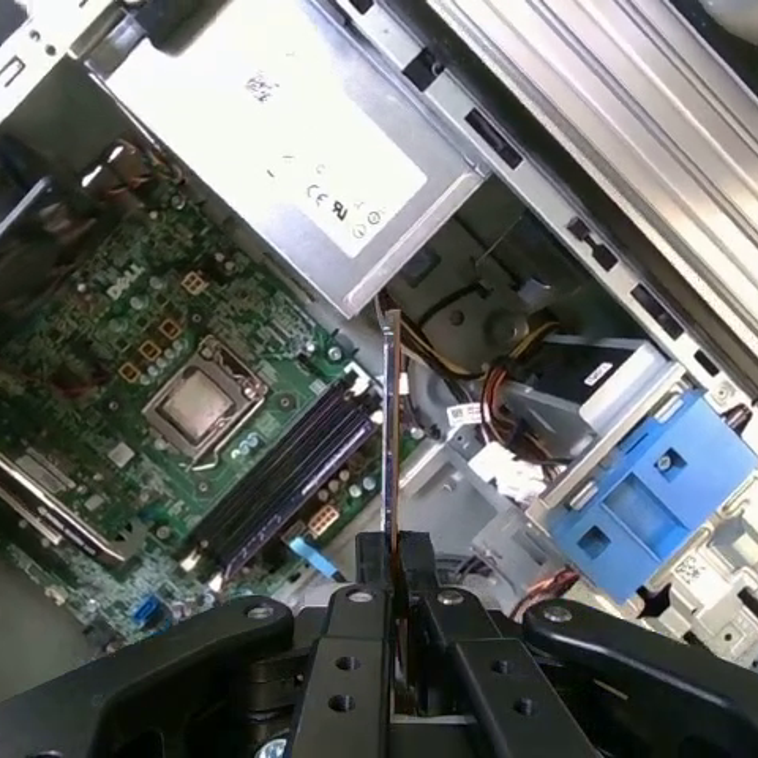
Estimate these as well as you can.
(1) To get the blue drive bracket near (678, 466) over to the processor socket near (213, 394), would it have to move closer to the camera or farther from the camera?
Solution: farther
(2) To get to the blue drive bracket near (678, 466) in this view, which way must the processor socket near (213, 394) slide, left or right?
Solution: right
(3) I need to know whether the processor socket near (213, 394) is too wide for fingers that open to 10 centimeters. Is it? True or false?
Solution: false
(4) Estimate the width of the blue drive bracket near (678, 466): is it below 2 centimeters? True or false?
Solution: false
